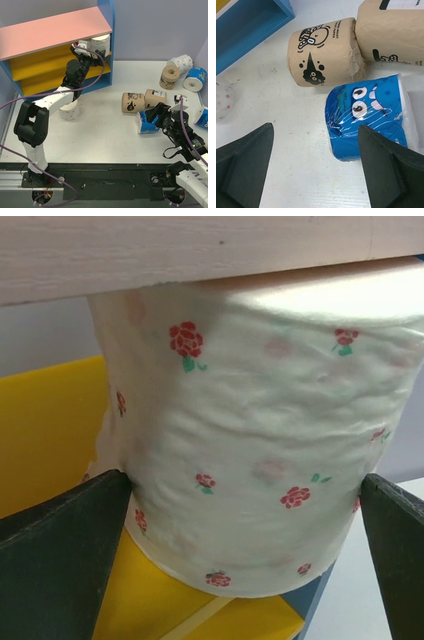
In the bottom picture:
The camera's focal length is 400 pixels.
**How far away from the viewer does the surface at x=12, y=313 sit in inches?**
12.7 in

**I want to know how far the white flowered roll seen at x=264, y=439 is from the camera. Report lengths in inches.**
4.1 in

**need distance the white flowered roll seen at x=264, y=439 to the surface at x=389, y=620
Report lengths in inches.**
2.6 in

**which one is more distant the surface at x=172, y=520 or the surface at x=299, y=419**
The surface at x=172, y=520

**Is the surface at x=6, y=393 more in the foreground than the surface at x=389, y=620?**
Nope

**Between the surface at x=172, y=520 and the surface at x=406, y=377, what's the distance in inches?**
3.4 in

